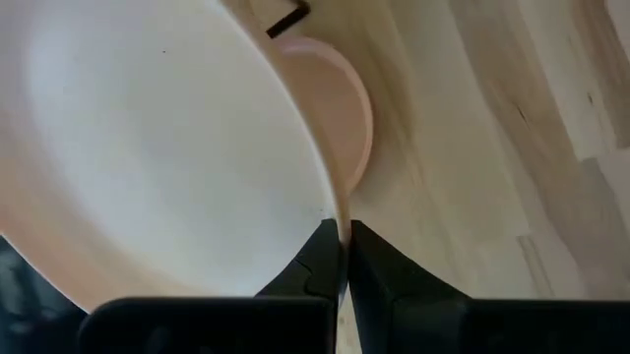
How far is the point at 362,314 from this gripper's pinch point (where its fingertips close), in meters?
0.033

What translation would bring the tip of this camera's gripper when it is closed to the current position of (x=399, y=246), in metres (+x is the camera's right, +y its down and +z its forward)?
(0.071, 0.047, 0.205)

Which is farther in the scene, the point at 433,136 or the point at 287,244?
the point at 433,136

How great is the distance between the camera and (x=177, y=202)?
14.2cm

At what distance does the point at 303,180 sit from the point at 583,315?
2.88 inches

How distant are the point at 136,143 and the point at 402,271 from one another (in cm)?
11.9

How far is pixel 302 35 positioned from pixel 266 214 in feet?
0.882

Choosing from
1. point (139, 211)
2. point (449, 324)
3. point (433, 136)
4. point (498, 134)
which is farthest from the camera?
point (433, 136)

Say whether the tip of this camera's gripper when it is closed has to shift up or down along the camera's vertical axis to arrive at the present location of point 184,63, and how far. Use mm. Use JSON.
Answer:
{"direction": "up", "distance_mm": 55}

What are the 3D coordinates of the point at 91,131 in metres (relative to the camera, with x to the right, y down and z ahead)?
(-0.098, -0.021, 0.137)

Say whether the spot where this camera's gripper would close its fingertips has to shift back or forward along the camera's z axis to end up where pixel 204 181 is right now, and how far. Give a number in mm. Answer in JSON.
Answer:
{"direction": "forward", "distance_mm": 19}

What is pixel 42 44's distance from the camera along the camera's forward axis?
0.115 m

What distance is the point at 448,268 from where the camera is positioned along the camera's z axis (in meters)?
0.294

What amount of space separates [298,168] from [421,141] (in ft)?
0.719

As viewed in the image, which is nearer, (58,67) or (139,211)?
(58,67)

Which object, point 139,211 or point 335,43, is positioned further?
point 335,43

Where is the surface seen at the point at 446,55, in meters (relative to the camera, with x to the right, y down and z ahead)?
(0.110, -0.106, 0.269)

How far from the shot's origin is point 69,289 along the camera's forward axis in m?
0.164

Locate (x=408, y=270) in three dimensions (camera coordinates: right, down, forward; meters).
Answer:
(0.020, 0.020, 0.070)

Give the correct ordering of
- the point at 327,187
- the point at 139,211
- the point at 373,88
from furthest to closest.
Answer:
the point at 373,88
the point at 139,211
the point at 327,187

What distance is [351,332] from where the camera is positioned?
1.162 feet

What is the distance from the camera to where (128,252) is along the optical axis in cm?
16.5

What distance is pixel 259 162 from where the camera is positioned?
0.354 feet

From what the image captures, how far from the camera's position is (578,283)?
9.72 inches

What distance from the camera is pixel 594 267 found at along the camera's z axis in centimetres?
24.1

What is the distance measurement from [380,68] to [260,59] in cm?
24.0

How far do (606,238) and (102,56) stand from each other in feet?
1.076
